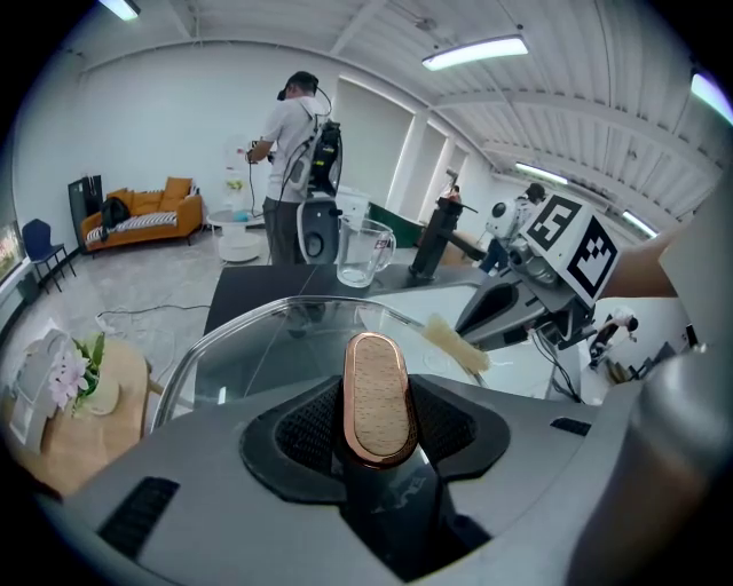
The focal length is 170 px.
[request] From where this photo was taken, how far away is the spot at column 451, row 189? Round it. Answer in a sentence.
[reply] The camera's distance to the spot at column 451, row 189 comes out to 3.5 m.
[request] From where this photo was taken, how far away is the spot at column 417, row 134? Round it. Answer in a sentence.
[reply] The camera's distance to the spot at column 417, row 134 comes out to 2.5 m.
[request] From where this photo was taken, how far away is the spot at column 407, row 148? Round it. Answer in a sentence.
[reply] The camera's distance to the spot at column 407, row 148 comes out to 2.7 m.
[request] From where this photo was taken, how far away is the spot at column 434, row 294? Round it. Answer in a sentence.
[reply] The camera's distance to the spot at column 434, row 294 comes out to 0.4 m.
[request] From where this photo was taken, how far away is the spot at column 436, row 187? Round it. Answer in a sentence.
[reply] The camera's distance to the spot at column 436, row 187 comes out to 3.5 m.
